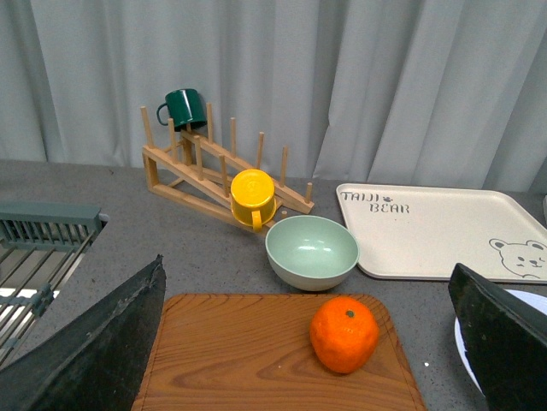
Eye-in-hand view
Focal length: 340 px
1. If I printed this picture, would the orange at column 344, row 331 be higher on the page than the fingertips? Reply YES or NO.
NO.
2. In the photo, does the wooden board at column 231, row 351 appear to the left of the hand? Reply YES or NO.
YES.
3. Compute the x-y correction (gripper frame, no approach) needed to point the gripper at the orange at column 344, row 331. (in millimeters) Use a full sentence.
The sideways and vertical offset from the gripper's axis to the orange at column 344, row 331 is 64mm to the right and 216mm down.
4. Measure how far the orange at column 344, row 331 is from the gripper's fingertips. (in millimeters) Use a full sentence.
The Euclidean distance from the gripper fingertips to the orange at column 344, row 331 is 278mm.
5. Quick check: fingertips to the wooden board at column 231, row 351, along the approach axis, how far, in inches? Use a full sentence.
The axial distance from the jaws to the wooden board at column 231, row 351 is 7.2in.
